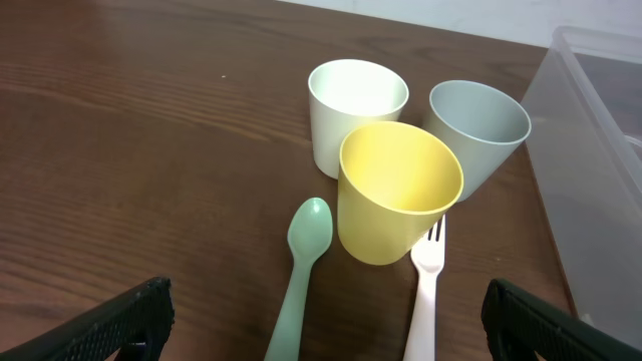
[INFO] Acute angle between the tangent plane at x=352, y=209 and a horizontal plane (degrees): 82°
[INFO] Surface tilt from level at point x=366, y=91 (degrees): 81°
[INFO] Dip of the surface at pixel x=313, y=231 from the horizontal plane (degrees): 8°
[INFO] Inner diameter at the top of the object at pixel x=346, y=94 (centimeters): 7.2 cm
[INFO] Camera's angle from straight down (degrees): 42°
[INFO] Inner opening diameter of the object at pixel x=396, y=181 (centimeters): 7.1 cm
